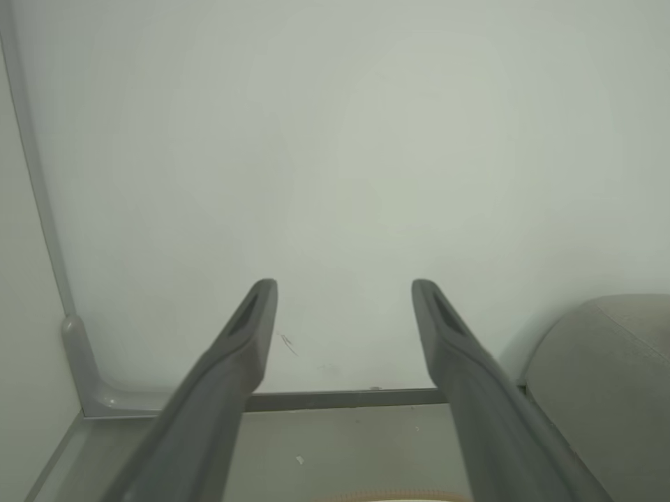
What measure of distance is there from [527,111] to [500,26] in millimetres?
128

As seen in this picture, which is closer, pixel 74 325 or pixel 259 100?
pixel 259 100

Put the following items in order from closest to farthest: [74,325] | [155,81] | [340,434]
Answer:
[155,81], [74,325], [340,434]

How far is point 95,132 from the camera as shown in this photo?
1.437 ft

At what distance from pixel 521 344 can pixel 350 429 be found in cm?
39.7

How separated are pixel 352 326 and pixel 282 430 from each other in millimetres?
243

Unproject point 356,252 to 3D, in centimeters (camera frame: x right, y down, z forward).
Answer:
(3.8, 0.4, 56.3)

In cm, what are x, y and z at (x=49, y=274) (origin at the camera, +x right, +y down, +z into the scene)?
(-39.5, 3.3, 47.8)

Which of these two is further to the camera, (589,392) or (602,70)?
(589,392)

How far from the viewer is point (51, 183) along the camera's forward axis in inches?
18.01

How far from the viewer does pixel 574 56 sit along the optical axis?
44.8 centimetres

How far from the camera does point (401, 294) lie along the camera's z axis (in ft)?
2.008

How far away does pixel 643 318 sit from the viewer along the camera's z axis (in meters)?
0.515

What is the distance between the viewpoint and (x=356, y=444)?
647 millimetres

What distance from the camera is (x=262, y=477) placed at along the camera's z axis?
57.9 cm

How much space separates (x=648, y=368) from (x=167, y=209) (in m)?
0.735

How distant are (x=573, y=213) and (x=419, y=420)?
501 mm

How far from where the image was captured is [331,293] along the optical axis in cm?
59.5

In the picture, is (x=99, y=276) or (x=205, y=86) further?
(x=99, y=276)

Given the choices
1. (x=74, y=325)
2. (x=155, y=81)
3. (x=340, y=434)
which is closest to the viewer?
(x=155, y=81)

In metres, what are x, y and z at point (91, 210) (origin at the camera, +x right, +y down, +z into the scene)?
(-0.340, -0.057, 0.483)

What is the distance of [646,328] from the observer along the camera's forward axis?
499 millimetres

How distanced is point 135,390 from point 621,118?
3.077ft
